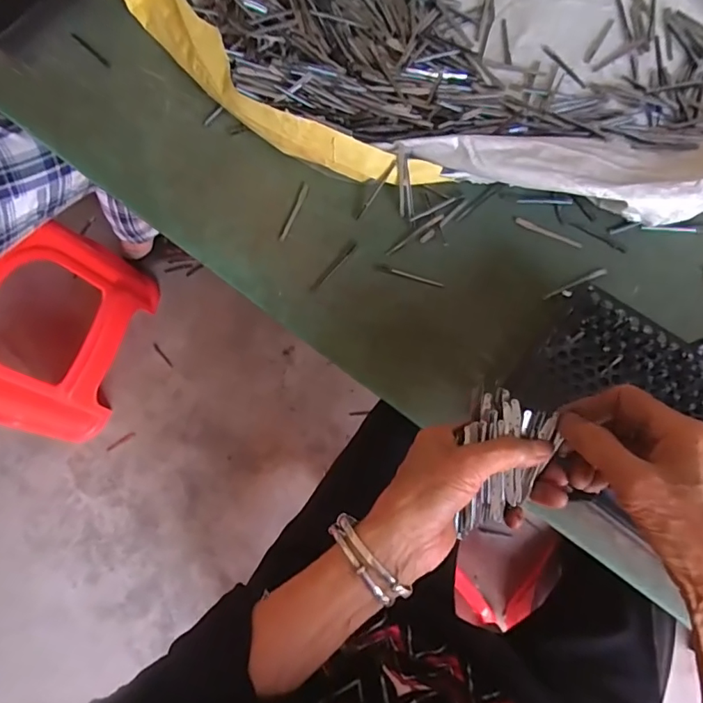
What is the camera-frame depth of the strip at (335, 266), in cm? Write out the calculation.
Edge pixels: (356, 243), (310, 290)
True span across the line of sight ≈ 6.4 cm
Apparent span = sqrt((356 - 310)^2 + (290 - 243)^2) = 66 px
Focal length ≈ 500 px
Distance from the camera = focal length * true span / apparent span = 500 * 6.4 / 66 = 48.5 cm
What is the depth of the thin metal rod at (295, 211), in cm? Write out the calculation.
Edge pixels: (306, 182), (280, 241)
True span across the line of sight ≈ 6.5 cm
Apparent span = sqrt((306 - 280)^2 + (241 - 182)^2) = 64 px
Distance from the camera = focal length * true span / apparent span = 500 * 6.5 / 64 = 50.8 cm
